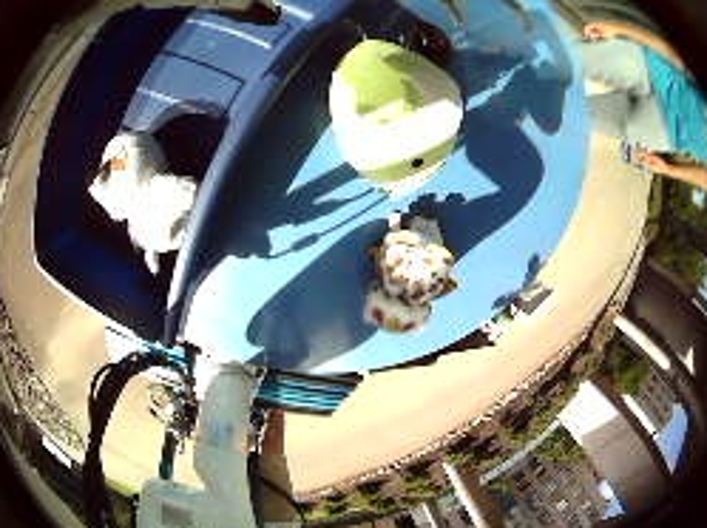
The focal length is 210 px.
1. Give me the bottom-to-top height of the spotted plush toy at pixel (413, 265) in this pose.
Its top is 3.2 in up.
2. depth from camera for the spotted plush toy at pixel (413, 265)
Around 9.0 in.
